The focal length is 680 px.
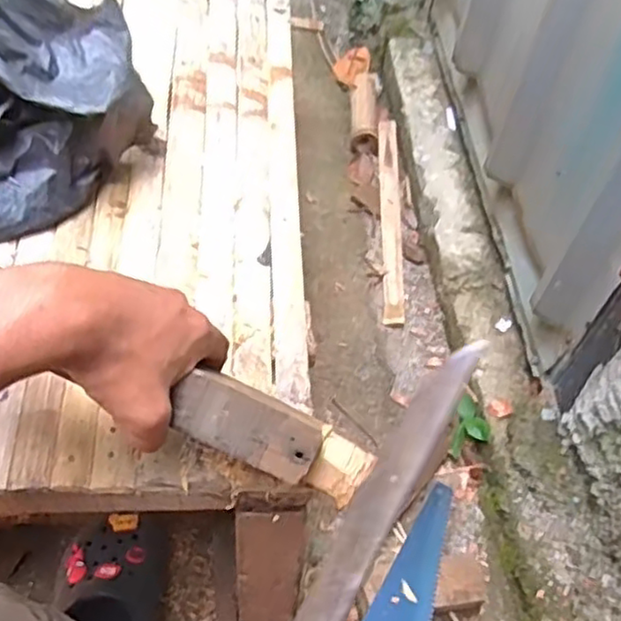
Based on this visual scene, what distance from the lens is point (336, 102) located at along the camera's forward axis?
1.425m

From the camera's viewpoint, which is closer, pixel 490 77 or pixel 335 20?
pixel 490 77

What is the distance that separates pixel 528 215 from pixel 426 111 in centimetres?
43.9

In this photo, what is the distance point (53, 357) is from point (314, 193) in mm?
958

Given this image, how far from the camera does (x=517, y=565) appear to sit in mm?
829

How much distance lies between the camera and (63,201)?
0.571 meters

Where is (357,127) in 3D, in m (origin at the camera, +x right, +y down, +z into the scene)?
(0.085, -0.322, 1.372)

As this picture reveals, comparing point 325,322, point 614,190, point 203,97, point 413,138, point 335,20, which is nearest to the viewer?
point 203,97

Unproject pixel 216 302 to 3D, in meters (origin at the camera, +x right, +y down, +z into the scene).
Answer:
(-0.073, -0.001, 0.536)

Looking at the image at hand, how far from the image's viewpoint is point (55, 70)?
553 mm

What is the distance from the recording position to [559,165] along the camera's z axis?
917mm

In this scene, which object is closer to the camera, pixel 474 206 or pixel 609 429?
pixel 609 429

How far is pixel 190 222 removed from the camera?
590mm

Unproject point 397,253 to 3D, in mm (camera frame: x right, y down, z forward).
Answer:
(145, -82, 1204)

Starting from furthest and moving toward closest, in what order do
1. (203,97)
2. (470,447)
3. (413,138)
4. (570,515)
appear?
1. (413,138)
2. (470,447)
3. (570,515)
4. (203,97)

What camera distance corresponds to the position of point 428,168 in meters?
1.260

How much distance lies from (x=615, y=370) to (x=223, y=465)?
1.765 ft

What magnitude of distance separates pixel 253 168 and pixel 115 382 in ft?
1.097

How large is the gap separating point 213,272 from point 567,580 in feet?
1.909

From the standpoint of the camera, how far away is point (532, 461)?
2.899 feet

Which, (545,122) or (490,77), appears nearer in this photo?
(545,122)

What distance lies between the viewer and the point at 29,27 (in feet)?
1.805

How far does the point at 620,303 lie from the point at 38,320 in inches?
26.46
